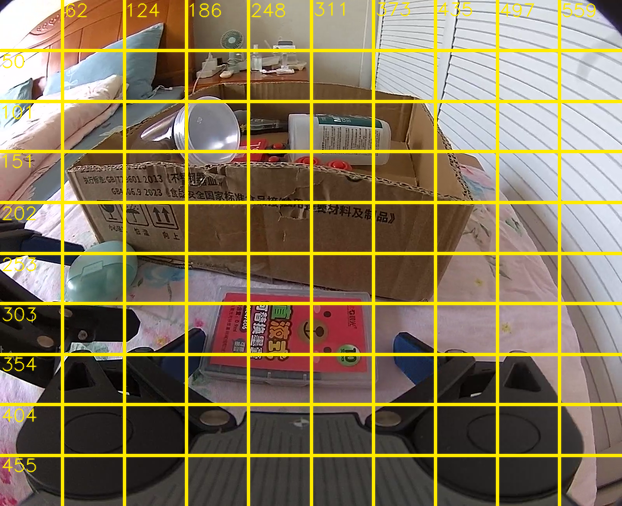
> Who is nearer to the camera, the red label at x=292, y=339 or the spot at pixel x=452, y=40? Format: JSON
{"result": "red label at x=292, y=339"}
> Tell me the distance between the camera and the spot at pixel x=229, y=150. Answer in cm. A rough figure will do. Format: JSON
{"result_cm": 19}
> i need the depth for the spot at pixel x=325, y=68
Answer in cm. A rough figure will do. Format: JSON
{"result_cm": 118}
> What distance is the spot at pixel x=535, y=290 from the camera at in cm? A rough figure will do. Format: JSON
{"result_cm": 17}
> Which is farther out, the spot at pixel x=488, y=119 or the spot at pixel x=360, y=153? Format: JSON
{"result": "spot at pixel x=488, y=119"}
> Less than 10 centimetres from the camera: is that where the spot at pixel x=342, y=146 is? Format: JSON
{"result": false}
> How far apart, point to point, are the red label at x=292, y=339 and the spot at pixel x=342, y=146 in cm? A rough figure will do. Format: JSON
{"result_cm": 16}
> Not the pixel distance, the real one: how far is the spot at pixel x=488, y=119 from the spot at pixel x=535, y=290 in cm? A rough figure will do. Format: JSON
{"result_cm": 41}
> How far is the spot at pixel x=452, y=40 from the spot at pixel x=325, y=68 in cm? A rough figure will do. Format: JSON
{"result_cm": 89}
